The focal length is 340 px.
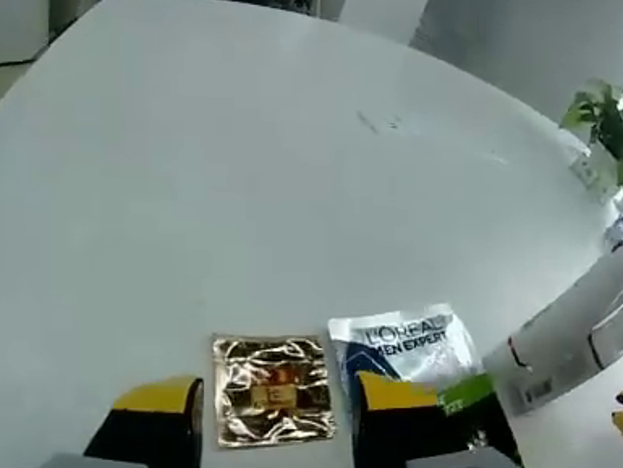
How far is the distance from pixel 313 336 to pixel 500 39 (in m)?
3.039

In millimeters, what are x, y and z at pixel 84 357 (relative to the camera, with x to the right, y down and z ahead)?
(-116, 66, 141)

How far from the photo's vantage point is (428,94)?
0.610 meters

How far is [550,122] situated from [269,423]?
5.399ft

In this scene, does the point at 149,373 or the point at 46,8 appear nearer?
the point at 149,373

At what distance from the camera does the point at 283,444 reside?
151 mm

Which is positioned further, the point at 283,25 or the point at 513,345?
the point at 283,25

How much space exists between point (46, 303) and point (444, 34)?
3.493 metres

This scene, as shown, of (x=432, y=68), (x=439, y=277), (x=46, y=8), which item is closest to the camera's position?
(x=439, y=277)

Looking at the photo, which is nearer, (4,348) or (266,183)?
(4,348)

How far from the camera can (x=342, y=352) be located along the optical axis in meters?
0.195

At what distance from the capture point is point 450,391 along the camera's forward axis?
197 mm

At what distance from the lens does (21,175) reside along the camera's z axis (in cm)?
19.0

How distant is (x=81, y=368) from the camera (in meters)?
0.136

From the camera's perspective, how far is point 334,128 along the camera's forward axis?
0.373 metres

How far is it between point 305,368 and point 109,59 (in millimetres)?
422

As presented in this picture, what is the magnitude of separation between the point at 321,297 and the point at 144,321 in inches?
4.37

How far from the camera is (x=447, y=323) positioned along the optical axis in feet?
0.783

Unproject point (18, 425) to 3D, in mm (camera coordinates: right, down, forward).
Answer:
(-139, 98, 100)

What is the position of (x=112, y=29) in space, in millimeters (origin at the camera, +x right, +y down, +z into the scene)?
(-312, -331, 409)

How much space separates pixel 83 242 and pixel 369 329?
193mm

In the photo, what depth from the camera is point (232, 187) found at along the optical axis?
259 mm

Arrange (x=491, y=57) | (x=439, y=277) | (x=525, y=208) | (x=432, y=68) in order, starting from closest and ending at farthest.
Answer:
(x=439, y=277) < (x=525, y=208) < (x=432, y=68) < (x=491, y=57)
